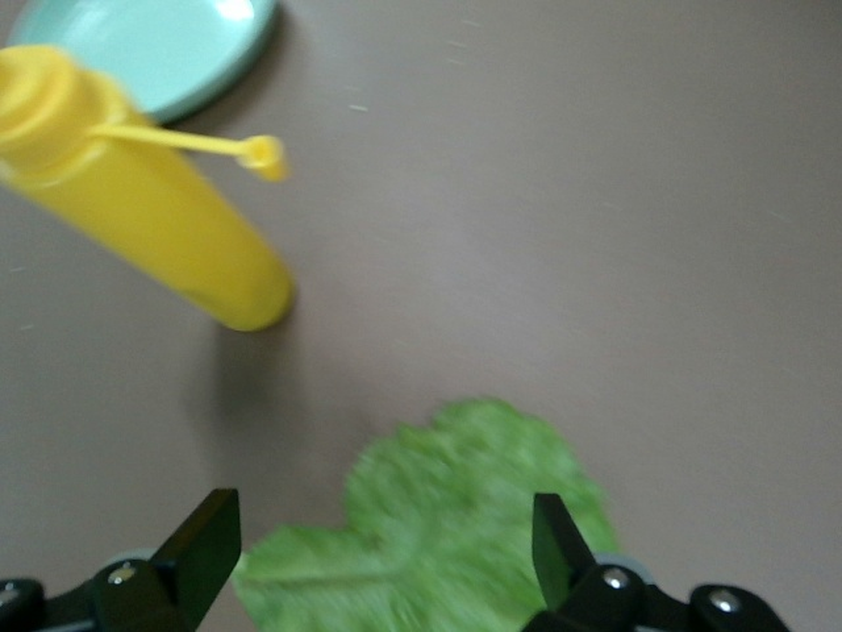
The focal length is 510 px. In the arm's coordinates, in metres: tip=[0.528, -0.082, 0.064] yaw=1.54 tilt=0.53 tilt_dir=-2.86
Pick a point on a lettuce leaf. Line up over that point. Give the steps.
Lettuce leaf: at (430, 556)
Where the gripper would land: (420, 508)
Offset right in the image ≈ 0.004 m
Offset up in the image ≈ -0.019 m
Image right, in the arm's axes = (cos(yaw), sin(yaw)) = (cos(1.54), sin(1.54)) = (0.031, 1.000)
Image up, in the arm's axes = (-sin(yaw), cos(yaw)) = (-1.000, 0.031)
Move = offset right × image right + offset up × image up = 0.004 × (0.031, 1.000) + (-0.019) × (-1.000, 0.031) = (0.019, 0.003) m
Goal = tip + move = (0.528, -0.082) + (0.019, 0.003) = (0.547, -0.079) m
Length of the move = √(0.019² + 0.003²) = 0.019 m
Lined up before moving (within 0.02 m)? 0.019 < 0.02, so yes
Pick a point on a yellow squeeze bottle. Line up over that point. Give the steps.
Yellow squeeze bottle: at (83, 154)
Where the gripper would land: (420, 508)
Offset right in the image ≈ -0.082 m
Offset up in the image ≈ 0.101 m
Image right, in the arm's axes = (cos(yaw), sin(yaw)) = (cos(1.54), sin(1.54)) = (0.031, 1.000)
Image up, in the arm's axes = (-sin(yaw), cos(yaw)) = (-1.000, 0.031)
Move = offset right × image right + offset up × image up = -0.082 × (0.031, 1.000) + 0.101 × (-1.000, 0.031) = (-0.104, -0.079) m
Goal = tip + move = (0.528, -0.082) + (-0.104, -0.079) = (0.424, -0.161) m
Length of the move = √((-0.104)² + (-0.079)²) = 0.131 m
Lined up before moving (within 0.02 m)? 0.131 ≥ 0.02, so no
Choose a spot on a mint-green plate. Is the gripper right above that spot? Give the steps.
Mint-green plate: at (176, 53)
Where the gripper would land: (420, 508)
Offset right in the image ≈ -0.176 m
Offset up in the image ≈ 0.311 m
Image right, in the arm's axes = (cos(yaw), sin(yaw)) = (cos(1.54), sin(1.54)) = (0.031, 1.000)
Image up, in the arm's axes = (-sin(yaw), cos(yaw)) = (-1.000, 0.031)
Move = offset right × image right + offset up × image up = -0.176 × (0.031, 1.000) + 0.311 × (-1.000, 0.031) = (-0.316, -0.166) m
Goal = tip + move = (0.528, -0.082) + (-0.316, -0.166) = (0.212, -0.248) m
Length of the move = √((-0.316)² + (-0.166)²) = 0.357 m
Lined up (within 0.02 m)? 0.357 ≥ 0.02, so no
